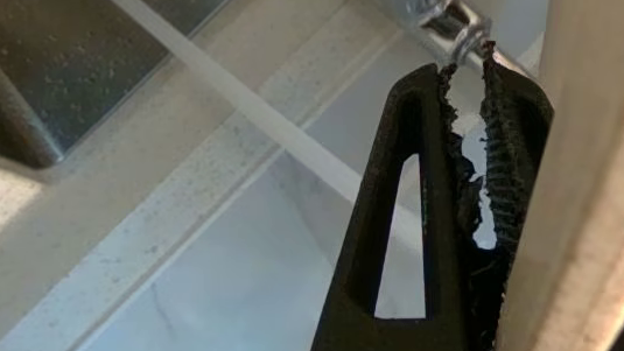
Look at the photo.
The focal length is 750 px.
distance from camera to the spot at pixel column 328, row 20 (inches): 22.1
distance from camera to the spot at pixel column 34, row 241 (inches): 19.5
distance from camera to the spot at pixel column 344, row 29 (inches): 22.2
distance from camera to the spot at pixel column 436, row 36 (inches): 19.5
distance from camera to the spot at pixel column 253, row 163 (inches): 21.8
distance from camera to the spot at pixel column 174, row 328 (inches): 21.1
